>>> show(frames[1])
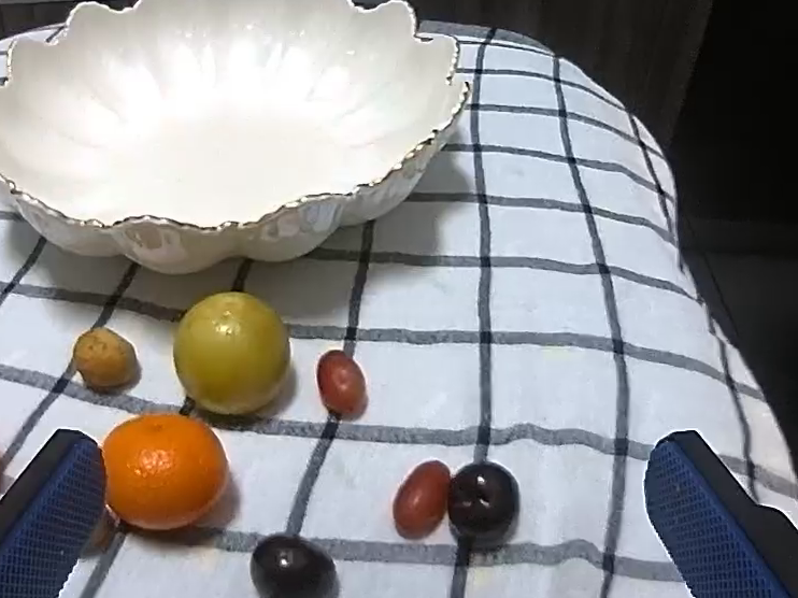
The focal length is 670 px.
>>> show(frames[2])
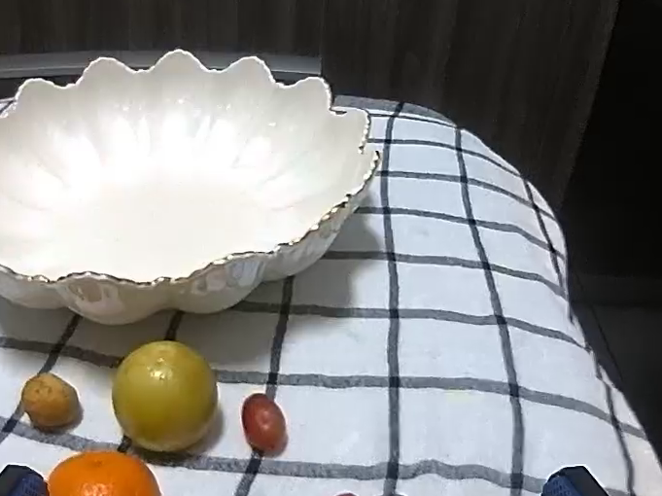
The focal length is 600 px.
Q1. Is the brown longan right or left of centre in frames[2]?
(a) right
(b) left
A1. (b)

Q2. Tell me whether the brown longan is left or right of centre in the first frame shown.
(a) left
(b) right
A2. (a)

